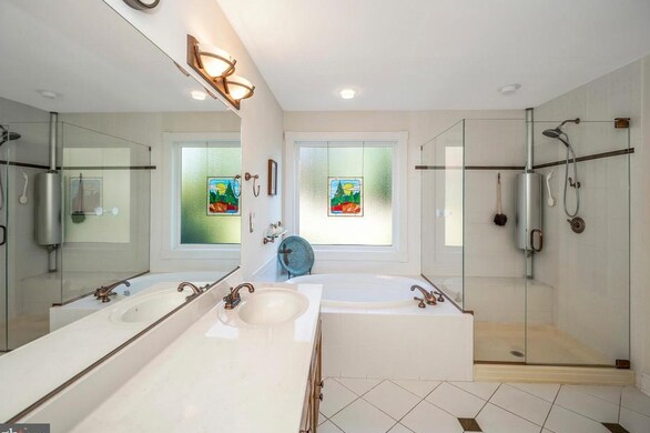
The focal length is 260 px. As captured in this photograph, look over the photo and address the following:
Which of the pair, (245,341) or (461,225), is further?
(461,225)

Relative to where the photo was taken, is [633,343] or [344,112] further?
[344,112]

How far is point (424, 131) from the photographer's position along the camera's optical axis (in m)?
2.96

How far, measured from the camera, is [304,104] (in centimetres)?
284

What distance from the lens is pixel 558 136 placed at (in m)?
2.44

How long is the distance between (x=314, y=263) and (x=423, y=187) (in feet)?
5.04

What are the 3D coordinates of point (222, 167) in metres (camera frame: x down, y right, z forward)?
(-0.29, -0.59, 1.51)

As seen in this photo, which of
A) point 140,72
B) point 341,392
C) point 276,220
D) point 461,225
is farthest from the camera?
point 276,220

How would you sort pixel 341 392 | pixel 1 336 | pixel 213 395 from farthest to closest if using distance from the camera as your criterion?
pixel 341 392
pixel 213 395
pixel 1 336

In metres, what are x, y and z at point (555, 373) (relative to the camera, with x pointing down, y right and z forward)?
(1.18, 1.73, 1.94)

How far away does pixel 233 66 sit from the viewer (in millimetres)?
1298

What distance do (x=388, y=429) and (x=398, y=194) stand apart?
2133mm

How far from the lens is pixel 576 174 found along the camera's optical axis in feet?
7.77

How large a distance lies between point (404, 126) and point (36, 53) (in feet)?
9.62

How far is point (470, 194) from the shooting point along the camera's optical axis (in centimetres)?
287

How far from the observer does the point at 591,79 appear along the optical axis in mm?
2202

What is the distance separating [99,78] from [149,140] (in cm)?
25

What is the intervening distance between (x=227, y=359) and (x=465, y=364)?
5.99 feet

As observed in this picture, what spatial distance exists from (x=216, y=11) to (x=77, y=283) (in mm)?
1484

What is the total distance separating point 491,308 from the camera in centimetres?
257

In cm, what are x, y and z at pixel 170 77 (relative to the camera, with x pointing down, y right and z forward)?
(-58, -65, 108)

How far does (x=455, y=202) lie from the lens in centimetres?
249

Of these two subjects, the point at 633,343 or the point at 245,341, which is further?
the point at 633,343
